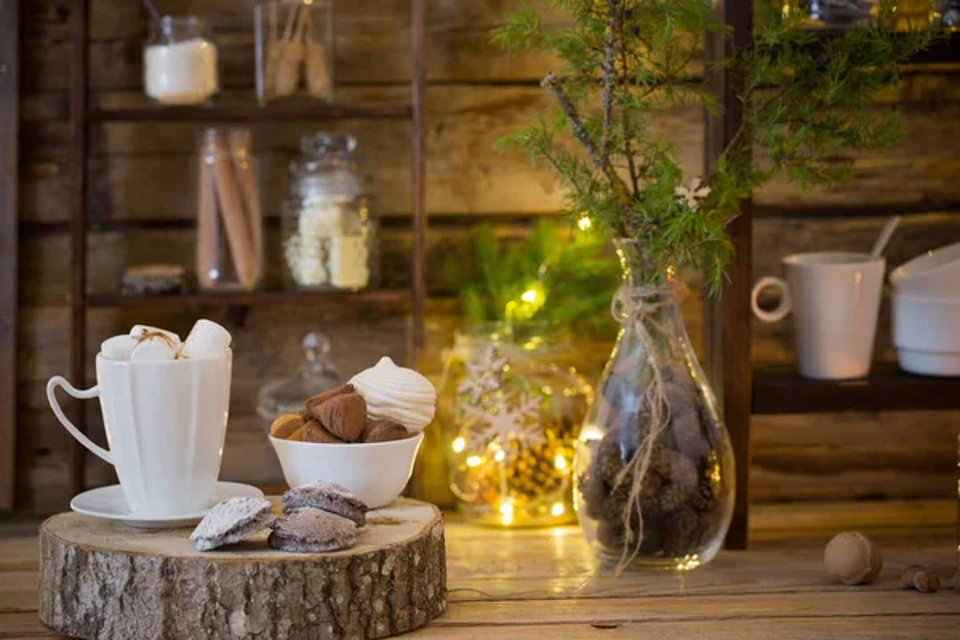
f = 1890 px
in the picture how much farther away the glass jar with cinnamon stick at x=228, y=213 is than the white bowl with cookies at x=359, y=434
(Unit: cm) Taking the white bowl with cookies at x=359, y=434 as the reference, the glass jar with cinnamon stick at x=228, y=213 is farther away by 24cm.
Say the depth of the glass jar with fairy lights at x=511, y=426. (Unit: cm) Looking through the camera, the glass jar with fairy lights at x=511, y=426 is about 161cm away.
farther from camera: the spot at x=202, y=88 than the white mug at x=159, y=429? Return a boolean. True
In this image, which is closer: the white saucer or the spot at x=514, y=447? Comparing the white saucer with the spot at x=514, y=447, the nearer to the camera is the white saucer.
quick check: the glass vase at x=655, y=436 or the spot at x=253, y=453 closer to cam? When the glass vase at x=655, y=436 and the spot at x=253, y=453 are compared by distance to the camera, the closer is the glass vase at x=655, y=436.
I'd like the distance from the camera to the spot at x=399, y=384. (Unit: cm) Seen from the camera, the spot at x=399, y=384 lies at a depth of 143cm.
